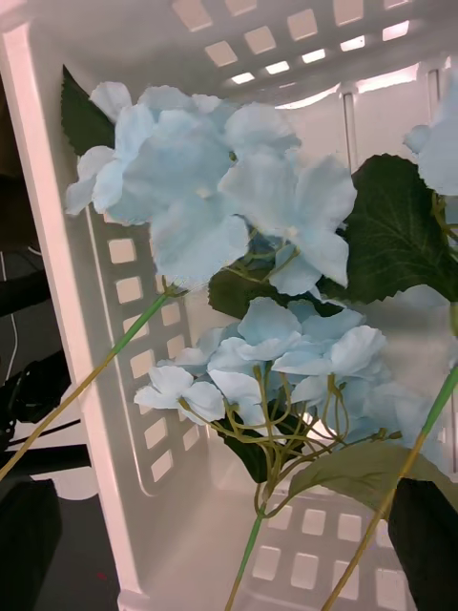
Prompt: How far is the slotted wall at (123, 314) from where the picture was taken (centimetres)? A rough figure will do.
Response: Maybe 23 cm.

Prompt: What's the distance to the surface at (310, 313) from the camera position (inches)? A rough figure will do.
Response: It's 8 in away.

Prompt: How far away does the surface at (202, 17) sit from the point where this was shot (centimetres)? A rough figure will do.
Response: I'd estimate 19 cm.

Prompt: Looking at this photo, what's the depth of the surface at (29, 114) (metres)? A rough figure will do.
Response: That's 0.19 m.

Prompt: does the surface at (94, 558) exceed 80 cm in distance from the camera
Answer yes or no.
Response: Yes.

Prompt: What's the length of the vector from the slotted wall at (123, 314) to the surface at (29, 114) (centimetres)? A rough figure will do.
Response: Roughly 12 cm in a straight line.

